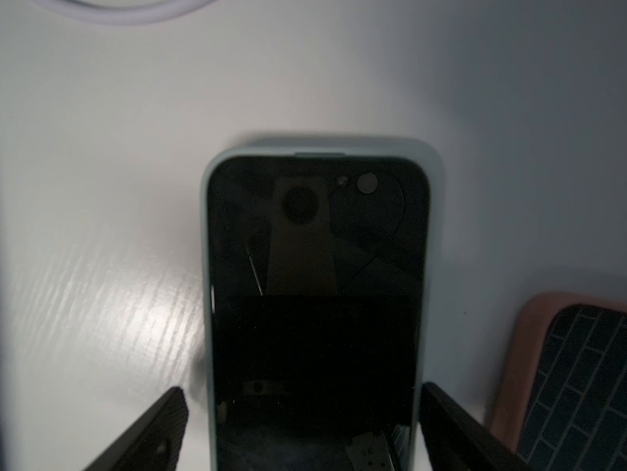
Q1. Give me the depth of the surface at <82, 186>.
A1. Roughly 3.4 inches from the viewpoint.

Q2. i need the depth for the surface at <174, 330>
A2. Around 3.8 inches.

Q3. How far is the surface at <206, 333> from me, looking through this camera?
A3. Maybe 3.5 inches.

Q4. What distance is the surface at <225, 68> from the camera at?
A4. I'd estimate 3.5 inches.

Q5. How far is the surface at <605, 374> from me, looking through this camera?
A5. Depth: 3.8 inches.

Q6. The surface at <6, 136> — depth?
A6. About 3.3 inches from the camera.

